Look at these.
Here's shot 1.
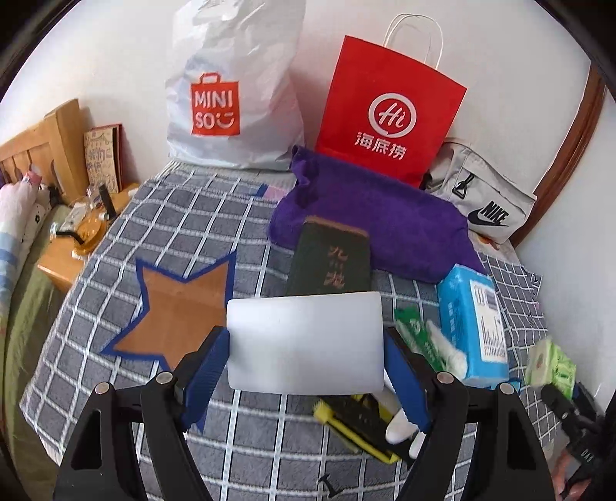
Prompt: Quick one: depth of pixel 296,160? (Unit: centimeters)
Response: Approximately 37.0cm.

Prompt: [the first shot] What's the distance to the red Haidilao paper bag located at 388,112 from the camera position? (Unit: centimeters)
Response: Approximately 31.9cm.

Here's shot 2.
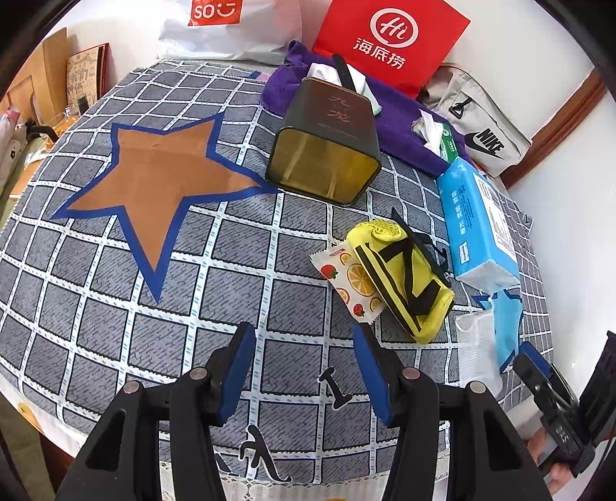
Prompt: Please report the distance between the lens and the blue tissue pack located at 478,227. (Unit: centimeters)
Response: Approximately 19.6cm.

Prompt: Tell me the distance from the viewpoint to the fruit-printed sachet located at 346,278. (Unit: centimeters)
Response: Approximately 16.3cm.

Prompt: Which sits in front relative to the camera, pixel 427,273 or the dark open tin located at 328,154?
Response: The dark open tin located at 328,154.

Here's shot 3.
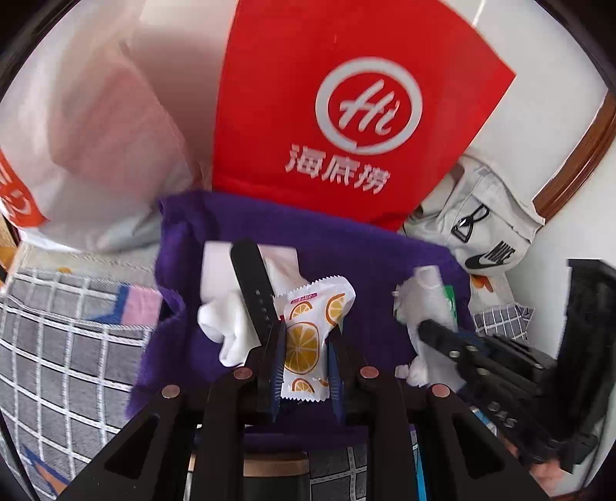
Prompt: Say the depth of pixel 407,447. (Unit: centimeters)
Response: Approximately 4.4cm.

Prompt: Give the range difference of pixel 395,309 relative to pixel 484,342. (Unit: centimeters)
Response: Approximately 11.3cm.

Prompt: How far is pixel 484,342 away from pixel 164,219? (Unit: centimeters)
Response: Approximately 26.4cm.

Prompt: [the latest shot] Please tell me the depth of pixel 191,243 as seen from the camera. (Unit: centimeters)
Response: Approximately 18.1cm.

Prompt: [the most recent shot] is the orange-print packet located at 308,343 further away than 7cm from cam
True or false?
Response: True.

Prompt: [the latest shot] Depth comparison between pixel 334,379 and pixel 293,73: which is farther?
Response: Pixel 293,73.

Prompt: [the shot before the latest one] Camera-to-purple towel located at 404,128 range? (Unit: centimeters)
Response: Approximately 32.2cm.

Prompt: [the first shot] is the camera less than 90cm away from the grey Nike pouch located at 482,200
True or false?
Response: True.

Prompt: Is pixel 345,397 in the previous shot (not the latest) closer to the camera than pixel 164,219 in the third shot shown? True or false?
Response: True.

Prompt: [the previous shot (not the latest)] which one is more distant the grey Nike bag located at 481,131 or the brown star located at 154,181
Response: The grey Nike bag.

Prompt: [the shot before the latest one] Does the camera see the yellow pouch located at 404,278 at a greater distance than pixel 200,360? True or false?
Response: True.

